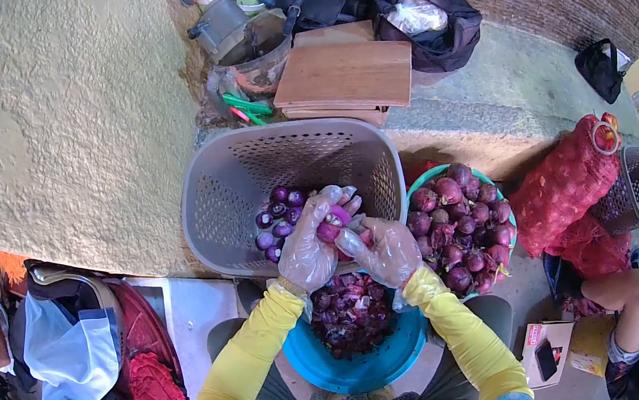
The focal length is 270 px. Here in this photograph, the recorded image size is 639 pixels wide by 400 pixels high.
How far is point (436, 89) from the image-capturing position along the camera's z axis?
0.63 m

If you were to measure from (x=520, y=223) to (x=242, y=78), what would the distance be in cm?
89.7

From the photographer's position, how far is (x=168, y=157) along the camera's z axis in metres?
0.53

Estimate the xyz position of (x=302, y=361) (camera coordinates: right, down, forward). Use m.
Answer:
(-0.048, 0.444, 0.654)

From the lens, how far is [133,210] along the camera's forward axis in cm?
41.8

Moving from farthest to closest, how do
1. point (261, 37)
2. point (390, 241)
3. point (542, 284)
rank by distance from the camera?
point (542, 284), point (261, 37), point (390, 241)

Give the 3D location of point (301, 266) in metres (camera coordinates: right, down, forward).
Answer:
(-0.024, 0.089, 0.358)

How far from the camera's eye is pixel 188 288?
575 millimetres

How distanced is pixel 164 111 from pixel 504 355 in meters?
0.77

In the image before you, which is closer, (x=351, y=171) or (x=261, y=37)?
(x=261, y=37)

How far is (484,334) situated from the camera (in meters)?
0.30

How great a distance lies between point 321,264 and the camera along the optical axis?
0.38 m

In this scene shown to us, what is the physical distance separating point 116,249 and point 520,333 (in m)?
1.18

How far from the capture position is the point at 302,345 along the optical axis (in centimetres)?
71.3

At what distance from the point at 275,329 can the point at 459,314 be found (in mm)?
262

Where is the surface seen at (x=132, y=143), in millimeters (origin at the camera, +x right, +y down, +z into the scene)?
(-345, -106, 408)

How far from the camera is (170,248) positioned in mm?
531

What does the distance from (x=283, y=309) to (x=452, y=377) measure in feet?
1.01

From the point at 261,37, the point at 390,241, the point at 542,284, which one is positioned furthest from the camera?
the point at 542,284

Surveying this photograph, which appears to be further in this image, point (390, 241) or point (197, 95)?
point (197, 95)

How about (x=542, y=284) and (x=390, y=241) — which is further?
(x=542, y=284)

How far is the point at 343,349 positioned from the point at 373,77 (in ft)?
2.48

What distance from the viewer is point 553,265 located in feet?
2.48
